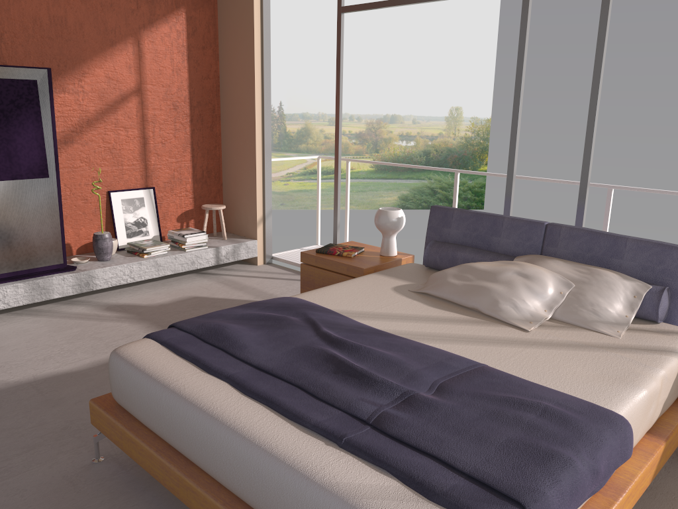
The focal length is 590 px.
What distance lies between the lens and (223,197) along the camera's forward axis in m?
6.31

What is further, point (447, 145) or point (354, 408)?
point (447, 145)

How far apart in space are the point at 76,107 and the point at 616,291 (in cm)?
445

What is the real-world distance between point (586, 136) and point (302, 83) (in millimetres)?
19328

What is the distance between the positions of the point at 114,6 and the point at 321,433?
464 cm

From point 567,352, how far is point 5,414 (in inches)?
112

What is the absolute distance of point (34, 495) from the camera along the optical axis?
2.46 metres

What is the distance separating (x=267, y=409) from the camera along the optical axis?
2.07 metres

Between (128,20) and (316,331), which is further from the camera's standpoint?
(128,20)

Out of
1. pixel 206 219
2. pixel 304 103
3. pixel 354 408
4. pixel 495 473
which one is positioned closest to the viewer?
pixel 495 473

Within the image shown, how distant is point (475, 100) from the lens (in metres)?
22.8

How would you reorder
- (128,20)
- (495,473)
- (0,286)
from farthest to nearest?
(128,20) → (0,286) → (495,473)

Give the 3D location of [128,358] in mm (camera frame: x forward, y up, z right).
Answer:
(2480, -438, -888)

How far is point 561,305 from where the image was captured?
3.02 m

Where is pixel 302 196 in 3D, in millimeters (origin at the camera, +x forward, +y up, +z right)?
(22986, 2268, -1413)

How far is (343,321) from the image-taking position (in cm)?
287

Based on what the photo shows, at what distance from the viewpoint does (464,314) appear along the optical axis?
3065mm

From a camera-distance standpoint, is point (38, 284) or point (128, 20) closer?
point (38, 284)

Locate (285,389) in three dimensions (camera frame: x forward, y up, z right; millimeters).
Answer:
(2188, -502, -201)

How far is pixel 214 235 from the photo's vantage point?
242 inches

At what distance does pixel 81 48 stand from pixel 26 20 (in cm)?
45

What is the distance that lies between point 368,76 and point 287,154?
424 centimetres

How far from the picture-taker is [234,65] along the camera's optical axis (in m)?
5.82
